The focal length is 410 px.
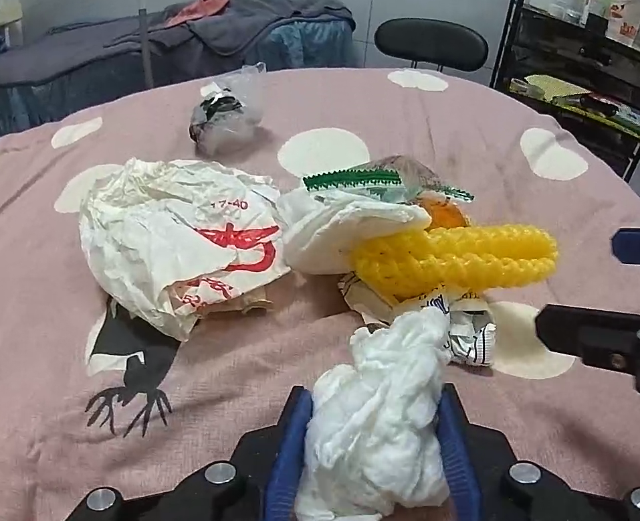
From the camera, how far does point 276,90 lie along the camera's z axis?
39.8 centimetres

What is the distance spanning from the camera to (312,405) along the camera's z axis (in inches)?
4.60

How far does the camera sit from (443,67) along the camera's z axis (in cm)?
105.2

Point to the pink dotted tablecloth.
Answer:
(7, 432)

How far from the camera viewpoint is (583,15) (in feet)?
1.965

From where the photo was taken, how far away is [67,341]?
0.184m

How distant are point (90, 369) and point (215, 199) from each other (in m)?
0.109

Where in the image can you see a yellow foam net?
(453, 261)

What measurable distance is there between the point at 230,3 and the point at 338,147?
71.8 cm

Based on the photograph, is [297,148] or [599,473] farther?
[297,148]

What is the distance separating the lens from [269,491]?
0.244 feet

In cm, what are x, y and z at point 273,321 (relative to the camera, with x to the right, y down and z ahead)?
(-2.1, 2.7, 18.5)

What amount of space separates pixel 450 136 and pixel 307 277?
0.195m

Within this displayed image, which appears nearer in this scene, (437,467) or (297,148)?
(437,467)

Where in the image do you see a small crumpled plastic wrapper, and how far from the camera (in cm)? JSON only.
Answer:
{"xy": [227, 114], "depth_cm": 29.0}

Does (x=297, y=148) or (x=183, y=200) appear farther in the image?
(x=297, y=148)

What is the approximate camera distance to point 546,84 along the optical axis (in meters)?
0.603

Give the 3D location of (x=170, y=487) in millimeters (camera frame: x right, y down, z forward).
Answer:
(-56, 78, 124)

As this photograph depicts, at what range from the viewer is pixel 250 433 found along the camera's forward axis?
96 millimetres

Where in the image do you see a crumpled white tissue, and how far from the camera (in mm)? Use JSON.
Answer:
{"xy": [380, 432], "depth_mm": 100}

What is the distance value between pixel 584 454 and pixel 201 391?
0.151 metres
